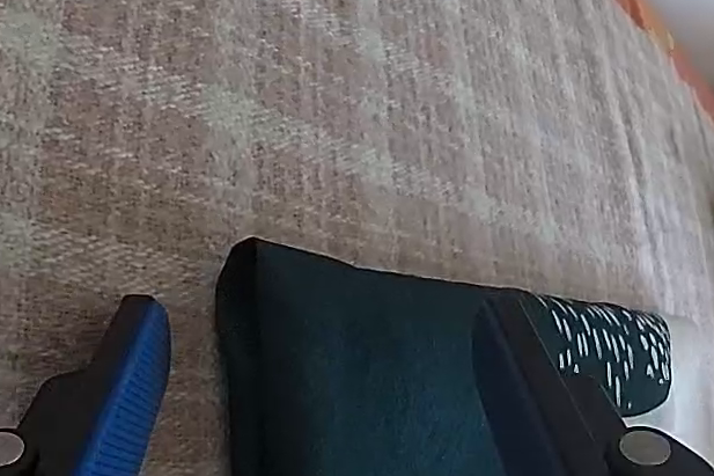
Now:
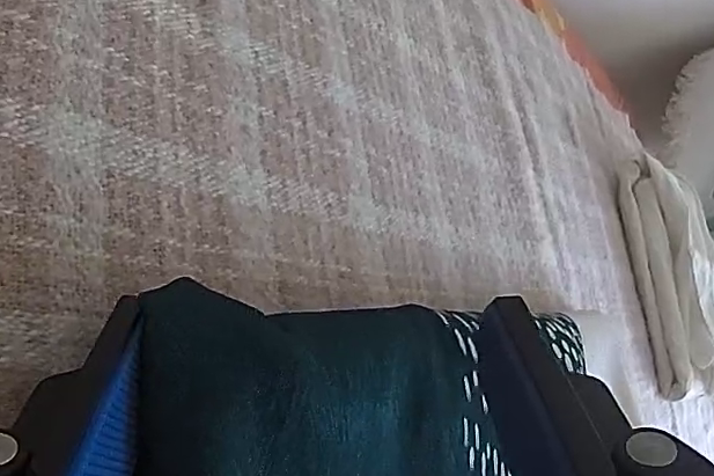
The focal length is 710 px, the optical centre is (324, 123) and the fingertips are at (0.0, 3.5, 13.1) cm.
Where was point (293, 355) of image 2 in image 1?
[376, 313]
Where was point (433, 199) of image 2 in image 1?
[541, 197]
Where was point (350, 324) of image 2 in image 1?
[434, 292]
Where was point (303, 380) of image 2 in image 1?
[387, 337]
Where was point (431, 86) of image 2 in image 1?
[543, 94]
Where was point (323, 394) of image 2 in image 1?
[406, 352]
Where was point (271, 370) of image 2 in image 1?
[356, 325]
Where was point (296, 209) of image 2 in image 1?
[418, 192]
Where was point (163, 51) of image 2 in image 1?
[307, 45]
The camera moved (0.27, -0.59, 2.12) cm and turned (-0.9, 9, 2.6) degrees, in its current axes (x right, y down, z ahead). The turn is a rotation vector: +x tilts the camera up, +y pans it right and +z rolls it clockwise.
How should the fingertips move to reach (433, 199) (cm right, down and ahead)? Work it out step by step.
Same point in image 1: (541, 197)
Lens distortion: small
With the camera's turn undone = (541, 197) rotated by (0.9, -9, -2.6) degrees = (426, 176)
Shift in y = 176 - 199 = -23 px
Pixels from centre = 176 - 123 = 53 px
Depth = (focal length · move down - pixels from centre · move ahead) / shift = (710 · (-0.59) - 53 · 2.12) / (-23) = (-418.9 - 112.36) / (-23) = -531.26 / (-23) = 23.1 cm
Right of the camera = (x - centre x) · depth / focal length = (433 - 324) · 23.1 / 710 = 3.5 cm
Down from the camera = (y - centre y) · depth / focal length = (199 - 123) · 23.1 / 710 = 2.5 cm
From the fingertips = (right, down, depth) - fingertips = (3.5, 2.5, 23.1) - (0.0, 3.5, 13.1) = (3.5, -1.0, 10.0) cm
Would closing now pinch that exact spot? no
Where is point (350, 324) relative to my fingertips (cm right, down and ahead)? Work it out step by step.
Same point in image 1: (434, 292)
Lens distortion: small
With the camera's turn undone = (434, 292) rotated by (0.9, -9, -2.6) degrees = (329, 276)
Shift in y = 276 - 324 = -48 px
Pixels from centre = 276 - 123 = 153 px
Depth = (focal length · move down - pixels from centre · move ahead) / shift = (710 · (-0.59) - 153 · 2.12) / (-48) = (-418.9 - 324.36) / (-48) = -743.26 / (-48) = 15.5 cm
Right of the camera = (x - centre x) · depth / focal length = (350 - 324) · 15.5 / 710 = 0.6 cm
Down from the camera = (y - centre y) · depth / focal length = (324 - 123) · 15.5 / 710 = 4.4 cm
From the fingertips = (right, down, depth) - fingertips = (0.6, 4.4, 15.5) - (0.0, 3.5, 13.1) = (0.6, 0.9, 2.4) cm
Would closing now pinch that exact spot? no
